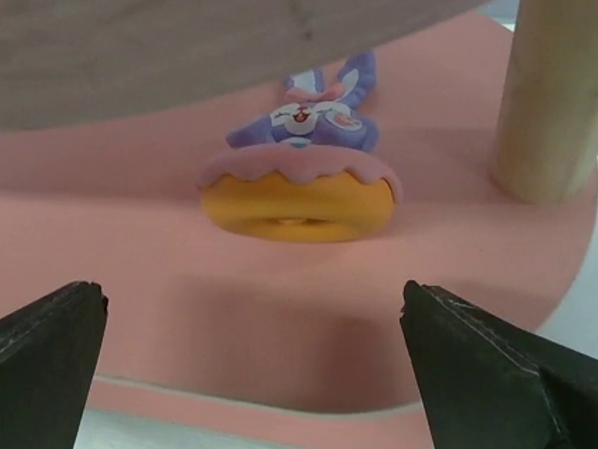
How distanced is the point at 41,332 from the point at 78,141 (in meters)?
0.158

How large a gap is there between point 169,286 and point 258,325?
0.118 feet

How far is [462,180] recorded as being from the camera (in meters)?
0.192

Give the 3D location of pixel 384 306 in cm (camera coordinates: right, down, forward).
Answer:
(2.6, 2.5, 17.6)

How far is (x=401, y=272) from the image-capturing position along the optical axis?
0.590ft

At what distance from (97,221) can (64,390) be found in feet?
0.384

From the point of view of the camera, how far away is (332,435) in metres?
0.323

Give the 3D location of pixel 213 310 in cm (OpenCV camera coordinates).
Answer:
(-2.9, 2.8, 18.4)

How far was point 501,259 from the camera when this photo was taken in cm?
17.7

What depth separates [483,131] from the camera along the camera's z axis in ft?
0.660

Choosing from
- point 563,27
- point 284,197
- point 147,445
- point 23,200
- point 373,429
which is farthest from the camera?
point 147,445

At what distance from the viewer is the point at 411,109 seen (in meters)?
0.210

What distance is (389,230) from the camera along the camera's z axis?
0.613 ft

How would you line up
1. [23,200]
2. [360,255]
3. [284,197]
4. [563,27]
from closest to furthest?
[563,27], [284,197], [360,255], [23,200]

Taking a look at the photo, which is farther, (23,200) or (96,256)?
(23,200)

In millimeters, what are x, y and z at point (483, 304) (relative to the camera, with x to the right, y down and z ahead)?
(55, 24, 171)

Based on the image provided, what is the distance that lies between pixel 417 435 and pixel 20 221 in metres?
0.235

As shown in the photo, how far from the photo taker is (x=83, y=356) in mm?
113

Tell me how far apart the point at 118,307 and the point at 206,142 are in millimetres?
73

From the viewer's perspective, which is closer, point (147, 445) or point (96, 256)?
point (96, 256)

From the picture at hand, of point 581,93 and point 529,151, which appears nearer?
point 581,93

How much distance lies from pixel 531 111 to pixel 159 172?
0.134m

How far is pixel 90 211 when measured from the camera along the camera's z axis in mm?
214
